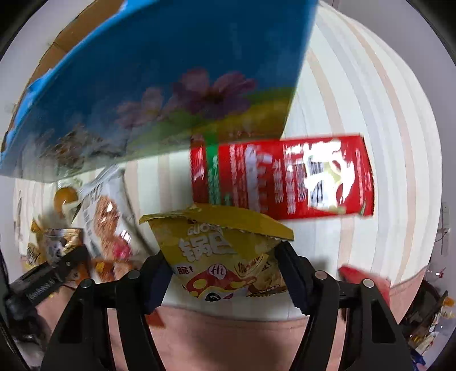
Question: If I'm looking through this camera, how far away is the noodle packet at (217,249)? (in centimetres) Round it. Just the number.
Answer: 9

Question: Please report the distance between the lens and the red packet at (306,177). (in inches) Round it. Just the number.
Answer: 4

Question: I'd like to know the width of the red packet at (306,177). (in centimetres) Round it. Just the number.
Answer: 5

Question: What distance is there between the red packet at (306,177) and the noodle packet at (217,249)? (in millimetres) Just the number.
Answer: 72

